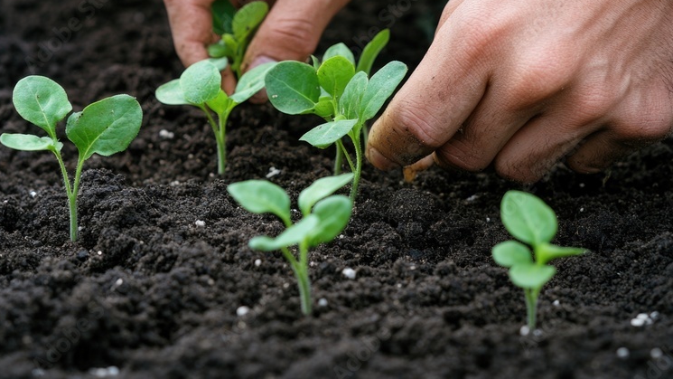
the small sprout located at (337, 96) width estimate: 2 inches.
point-to-point distance the small sprout located at (337, 96)–the pair of young leaves located at (80, 126): 4 inches.
